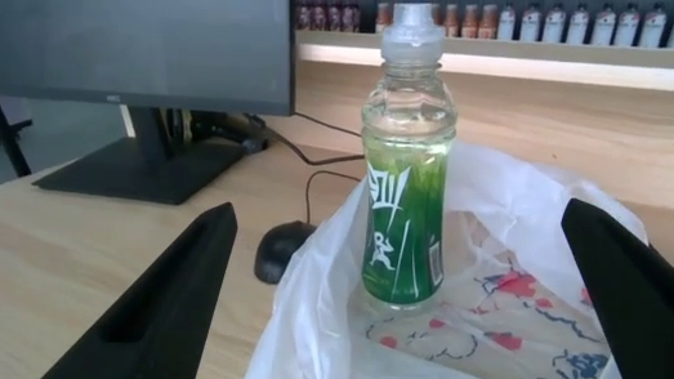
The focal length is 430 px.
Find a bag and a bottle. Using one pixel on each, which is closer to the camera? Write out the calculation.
Bag: pixel (490, 371), depth ≈ 31.2 cm
Bottle: pixel (409, 111), depth ≈ 26.9 cm
Compare the depths: 26.9 < 31.2
Answer: bottle
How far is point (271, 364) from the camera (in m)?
0.268
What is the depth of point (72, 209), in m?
0.528
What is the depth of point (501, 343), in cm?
33.4
